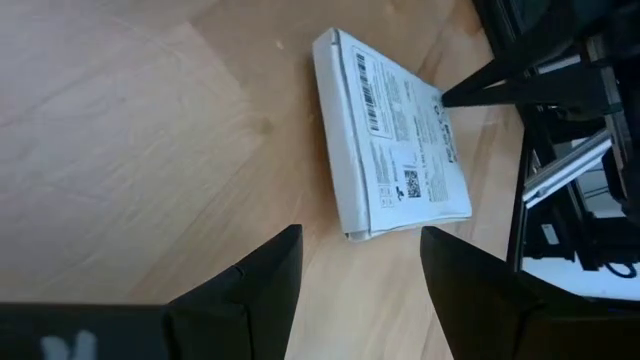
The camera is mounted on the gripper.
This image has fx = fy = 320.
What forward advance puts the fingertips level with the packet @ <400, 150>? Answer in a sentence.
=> The axial distance from the jaws to the packet @ <400, 150> is 5.3 cm.
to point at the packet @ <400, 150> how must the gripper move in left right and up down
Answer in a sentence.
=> Aligning the claw with the packet @ <400, 150> in the gripper's own frame takes 2.6 cm right and 1.8 cm up.
